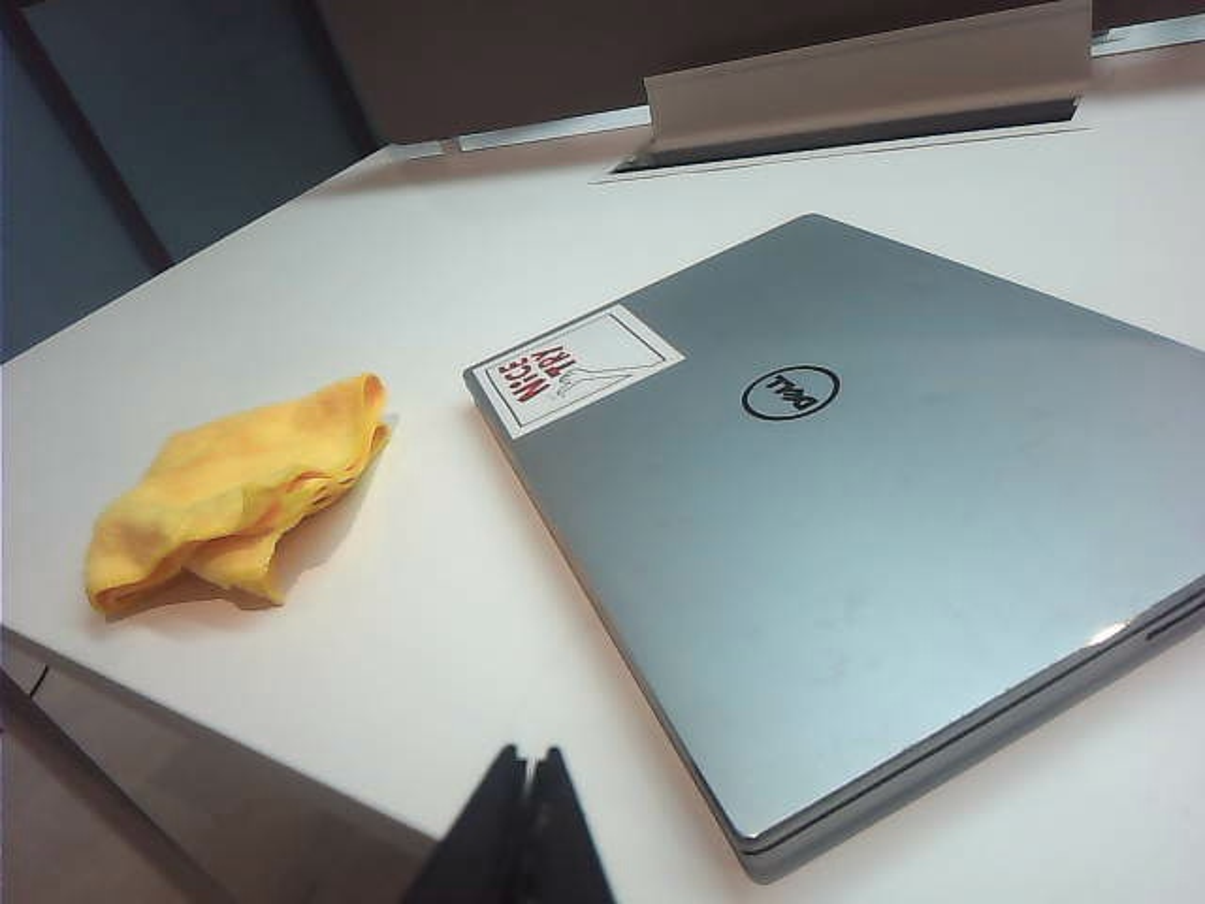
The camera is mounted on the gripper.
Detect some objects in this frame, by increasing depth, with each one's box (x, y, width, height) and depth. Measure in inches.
1. silver Dell laptop: [465, 217, 740, 664]; 11.2 in
2. yellow cloth: [87, 375, 301, 239]; 15.3 in

